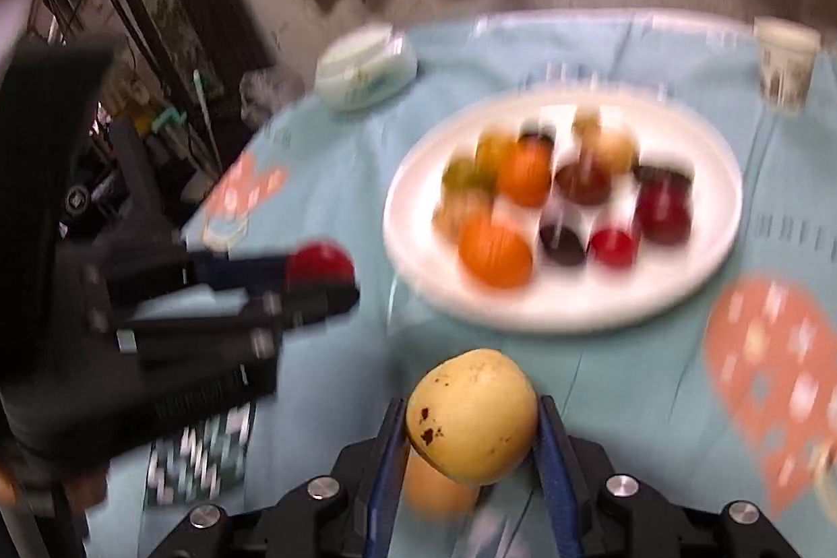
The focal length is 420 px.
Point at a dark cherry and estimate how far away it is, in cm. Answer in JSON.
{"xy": [582, 181], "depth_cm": 25.6}
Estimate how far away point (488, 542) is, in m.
0.185
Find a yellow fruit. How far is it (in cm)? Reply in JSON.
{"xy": [474, 412], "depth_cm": 9.7}
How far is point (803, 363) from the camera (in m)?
0.180
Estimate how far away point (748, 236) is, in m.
0.238
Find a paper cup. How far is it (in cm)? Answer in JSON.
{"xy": [784, 90], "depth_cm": 27.7}
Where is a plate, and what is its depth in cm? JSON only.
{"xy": [451, 288], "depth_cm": 24.8}
